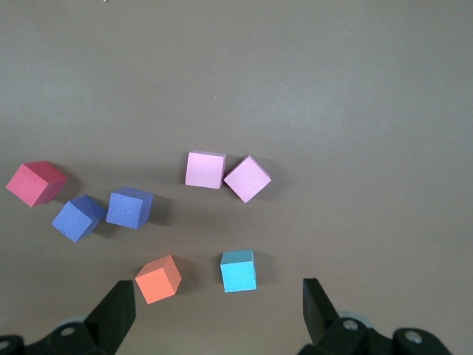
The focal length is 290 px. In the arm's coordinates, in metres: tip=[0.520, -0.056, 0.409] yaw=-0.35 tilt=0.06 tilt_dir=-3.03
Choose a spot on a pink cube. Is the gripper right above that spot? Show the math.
Pink cube: at (248, 177)
Where the gripper would land: (240, 183)
Offset right in the image ~ 0.014 m
Offset up in the image ~ 0.011 m
Image right, in the arm's axes = (cos(yaw), sin(yaw)) = (cos(-0.35), sin(-0.35)) = (0.939, -0.343)
Image up, in the arm's axes = (-sin(yaw), cos(yaw)) = (0.343, 0.939)
Move = offset right * image right + offset up * image up = 0.014 * (0.939, -0.343) + 0.011 * (0.343, 0.939) = (0.017, 0.006) m
Target = tip + move = (0.520, -0.056) + (0.017, 0.006) = (0.537, -0.050) m
Length of the move = sqrt(0.017**2 + 0.006**2) = 0.018 m
Lined up (within 0.02 m)? 0.018 < 0.02, so yes
